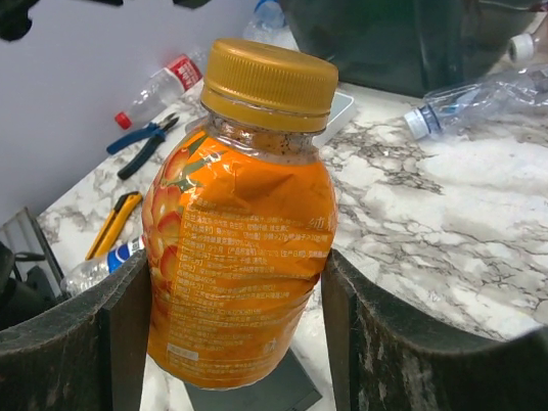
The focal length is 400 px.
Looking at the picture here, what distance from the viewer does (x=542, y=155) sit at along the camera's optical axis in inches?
16.00

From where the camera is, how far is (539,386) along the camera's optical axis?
35mm

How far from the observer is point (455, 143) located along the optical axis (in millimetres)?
457

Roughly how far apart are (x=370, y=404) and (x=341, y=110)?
492 millimetres

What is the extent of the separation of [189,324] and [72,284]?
0.422m

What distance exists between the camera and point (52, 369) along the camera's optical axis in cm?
6.3

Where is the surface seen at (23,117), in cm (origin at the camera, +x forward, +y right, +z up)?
(66.6, -43.0, 15.2)

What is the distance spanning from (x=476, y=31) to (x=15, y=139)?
2.336 feet

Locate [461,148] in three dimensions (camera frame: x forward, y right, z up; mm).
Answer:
(449, 208, 63)

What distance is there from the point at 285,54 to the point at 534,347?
98 millimetres

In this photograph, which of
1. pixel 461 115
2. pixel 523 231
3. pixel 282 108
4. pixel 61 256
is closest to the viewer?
pixel 282 108

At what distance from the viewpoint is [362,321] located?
84 millimetres

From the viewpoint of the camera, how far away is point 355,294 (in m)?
0.097

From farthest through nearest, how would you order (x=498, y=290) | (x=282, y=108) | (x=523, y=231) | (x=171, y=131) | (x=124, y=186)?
(x=171, y=131) → (x=124, y=186) → (x=523, y=231) → (x=498, y=290) → (x=282, y=108)

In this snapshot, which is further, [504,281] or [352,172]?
[352,172]

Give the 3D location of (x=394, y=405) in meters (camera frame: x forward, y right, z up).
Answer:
(0.063, 0.019, -0.031)

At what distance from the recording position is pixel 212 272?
11.5 centimetres

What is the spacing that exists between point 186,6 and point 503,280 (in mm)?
326

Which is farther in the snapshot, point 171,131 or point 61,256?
point 171,131

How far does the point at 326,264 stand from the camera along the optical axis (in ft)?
0.425

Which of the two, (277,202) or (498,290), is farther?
(498,290)

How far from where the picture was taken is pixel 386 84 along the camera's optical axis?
0.540 meters

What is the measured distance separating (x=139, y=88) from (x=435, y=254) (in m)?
0.628
